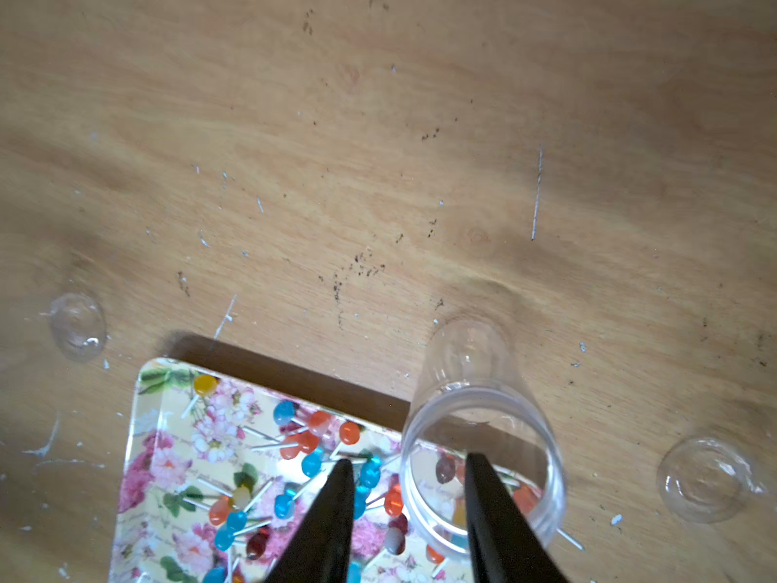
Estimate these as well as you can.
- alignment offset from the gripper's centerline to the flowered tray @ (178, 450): 17.4 cm to the left, 12.7 cm down.
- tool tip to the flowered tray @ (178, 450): 24.1 cm.
